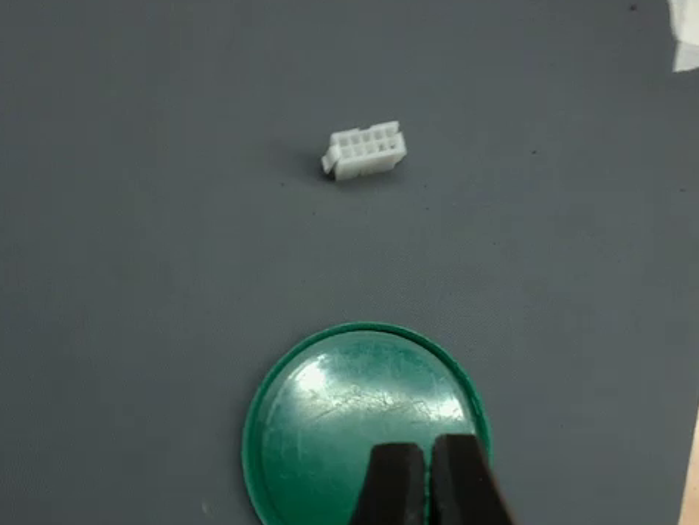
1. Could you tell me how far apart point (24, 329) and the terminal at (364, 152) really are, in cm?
Roughly 13.1 centimeters.
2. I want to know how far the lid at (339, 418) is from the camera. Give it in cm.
The lid at (339, 418) sits about 31.1 centimeters away.
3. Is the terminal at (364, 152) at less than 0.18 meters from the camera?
No
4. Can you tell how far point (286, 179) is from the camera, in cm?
33.1 centimeters, roughly.
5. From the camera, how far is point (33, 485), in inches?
Roughly 11.9 inches from the viewpoint.
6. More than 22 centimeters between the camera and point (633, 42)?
Yes
